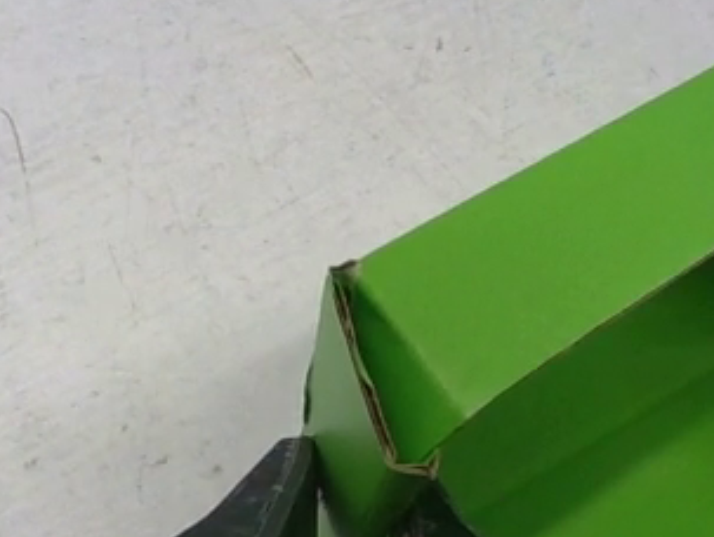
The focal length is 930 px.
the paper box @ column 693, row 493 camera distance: 177 millimeters.
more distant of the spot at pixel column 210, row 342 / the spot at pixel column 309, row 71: The spot at pixel column 309, row 71.
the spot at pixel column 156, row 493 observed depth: 168 millimeters.
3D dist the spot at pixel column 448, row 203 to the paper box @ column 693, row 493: 82 millimeters.
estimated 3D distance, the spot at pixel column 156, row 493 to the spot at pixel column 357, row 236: 70 millimeters.
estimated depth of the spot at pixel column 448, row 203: 212 millimeters.
